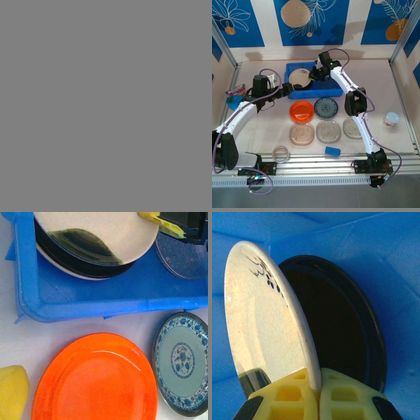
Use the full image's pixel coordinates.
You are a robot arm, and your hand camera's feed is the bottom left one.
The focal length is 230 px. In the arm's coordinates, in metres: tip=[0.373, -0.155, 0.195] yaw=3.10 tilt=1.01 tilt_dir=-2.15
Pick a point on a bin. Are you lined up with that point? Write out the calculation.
Bin: at (143, 303)
Where the gripper would land if lowered vertically: (29, 378)
Error right in the picture ≈ 0.064 m
Error up in the picture ≈ 0.064 m
Picture right, in the arm's axes = (cos(yaw), sin(yaw)) = (cos(3.10), sin(3.10)) = (-0.999, 0.042)
Picture up, in the arm's axes = (-sin(yaw), cos(yaw)) = (-0.042, -0.999)
Move = error right × picture right + error up × picture up = 0.064 × (-0.999, 0.042) + 0.064 × (-0.042, -0.999) = (-0.067, -0.061) m
Target = tip + move = (0.373, -0.155) + (-0.067, -0.061) = (0.306, -0.216) m
Length of the move = √((-0.067)² + (-0.061)²) = 0.091 m
Lined up (within 0.02 m)? 0.091 ≥ 0.02, so no
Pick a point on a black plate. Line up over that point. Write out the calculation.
Black plate: at (80, 264)
Where the gripper would land if lowered vertically: (29, 378)
Error right in the picture ≈ 0.023 m
Error up in the picture ≈ 0.113 m
Picture right, in the arm's axes = (cos(yaw), sin(yaw)) = (cos(3.10), sin(3.10)) = (-0.999, 0.042)
Picture up, in the arm's axes = (-sin(yaw), cos(yaw)) = (-0.042, -0.999)
Move = error right × picture right + error up × picture up = 0.023 × (-0.999, 0.042) + 0.113 × (-0.042, -0.999) = (-0.028, -0.112) m
Target = tip + move = (0.373, -0.155) + (-0.028, -0.112) = (0.345, -0.267) m
Length of the move = √((-0.028)² + (-0.112)²) = 0.115 m
Lined up before the move (within 0.02 m)? 0.115 ≥ 0.02, so no
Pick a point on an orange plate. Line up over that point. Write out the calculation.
Orange plate: at (96, 384)
Where the gripper would land if lowered vertically: (29, 378)
Error right in the picture ≈ 0.070 m
Error up in the picture ≈ -0.006 m
Picture right, in the arm's axes = (cos(yaw), sin(yaw)) = (cos(3.10), sin(3.10)) = (-0.999, 0.042)
Picture up, in the arm's axes = (-sin(yaw), cos(yaw)) = (-0.042, -0.999)
Move = error right × picture right + error up × picture up = 0.070 × (-0.999, 0.042) + (-0.006) × (-0.042, -0.999) = (-0.070, 0.009) m
Target = tip + move = (0.373, -0.155) + (-0.070, 0.009) = (0.303, -0.146) m
Length of the move = √((-0.070)² + 0.009²) = 0.071 m
Lined up before the move (within 0.02 m)? 0.071 ≥ 0.02, so no
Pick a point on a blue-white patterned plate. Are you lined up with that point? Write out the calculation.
Blue-white patterned plate: at (187, 361)
Where the gripper would land if lowered vertically: (29, 378)
Error right in the picture ≈ 0.229 m
Error up in the picture ≈ 0.024 m
Picture right, in the arm's axes = (cos(yaw), sin(yaw)) = (cos(3.10), sin(3.10)) = (-0.999, 0.042)
Picture up, in the arm's axes = (-sin(yaw), cos(yaw)) = (-0.042, -0.999)
Move = error right × picture right + error up × picture up = 0.229 × (-0.999, 0.042) + 0.024 × (-0.042, -0.999) = (-0.230, -0.014) m
Target = tip + move = (0.373, -0.155) + (-0.230, -0.014) = (0.143, -0.169) m
Length of the move = √((-0.230)² + (-0.014)²) = 0.230 m
Lined up (within 0.02 m)? 0.230 ≥ 0.02, so no
